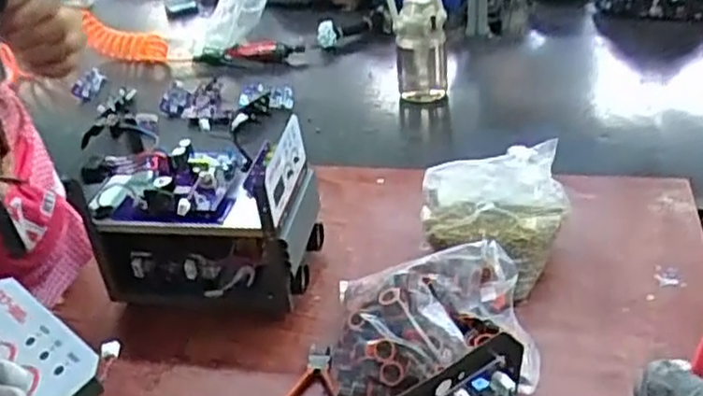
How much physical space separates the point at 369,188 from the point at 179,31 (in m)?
1.060

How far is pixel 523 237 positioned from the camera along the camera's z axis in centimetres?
87.9

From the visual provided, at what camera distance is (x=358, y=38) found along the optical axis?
1803 millimetres

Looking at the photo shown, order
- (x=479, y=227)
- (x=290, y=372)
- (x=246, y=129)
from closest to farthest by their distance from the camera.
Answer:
(x=290, y=372) < (x=479, y=227) < (x=246, y=129)

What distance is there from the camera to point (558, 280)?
879 mm

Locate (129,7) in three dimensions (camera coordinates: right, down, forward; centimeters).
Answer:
(-61.6, -52.8, 202.9)

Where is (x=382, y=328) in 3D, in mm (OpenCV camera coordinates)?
(31, 129, 721)

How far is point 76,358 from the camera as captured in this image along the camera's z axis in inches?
17.49

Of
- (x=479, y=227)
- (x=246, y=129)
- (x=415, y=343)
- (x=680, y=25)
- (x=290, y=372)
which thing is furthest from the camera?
(x=680, y=25)

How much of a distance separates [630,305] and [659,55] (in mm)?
1035

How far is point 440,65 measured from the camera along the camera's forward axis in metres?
1.576

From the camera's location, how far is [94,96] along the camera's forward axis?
58.19 inches

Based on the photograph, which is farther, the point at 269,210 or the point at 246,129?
the point at 246,129

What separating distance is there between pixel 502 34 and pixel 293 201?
1325mm

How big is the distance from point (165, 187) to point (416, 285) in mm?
302

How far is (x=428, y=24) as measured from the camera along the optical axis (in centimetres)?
147.0

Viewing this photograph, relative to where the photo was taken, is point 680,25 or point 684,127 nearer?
point 684,127

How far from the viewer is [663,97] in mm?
1633

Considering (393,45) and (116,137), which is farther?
(393,45)

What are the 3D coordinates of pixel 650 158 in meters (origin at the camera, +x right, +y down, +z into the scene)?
(0.551, -0.073, 1.347)

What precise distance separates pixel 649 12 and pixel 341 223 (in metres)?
1.265

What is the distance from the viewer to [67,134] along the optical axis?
1.517 metres

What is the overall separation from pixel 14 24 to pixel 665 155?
1.117m
